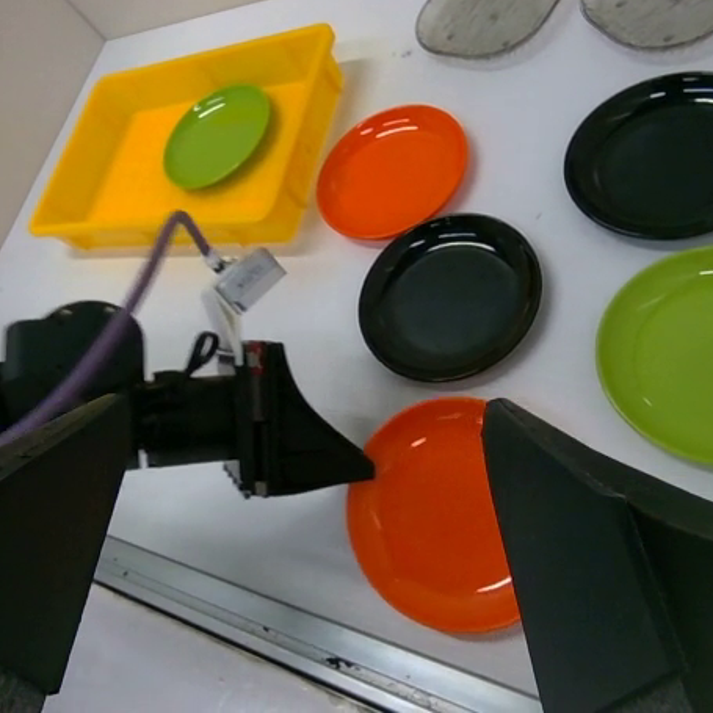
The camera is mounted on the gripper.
Prompt: Taking x to grow rightward, would the offset dx = x_object - x_centre for the green plate at (705, 351) be positive or negative?
Response: Positive.

Prompt: Is a rightward sweep from the image centre the one that risks meeting the black plate at (684, 152)?
Response: Yes.

Prompt: Is the green plate at (705, 351) less or more of a hazard to an arm working on the right side of the view than to one on the left?
Response: More.

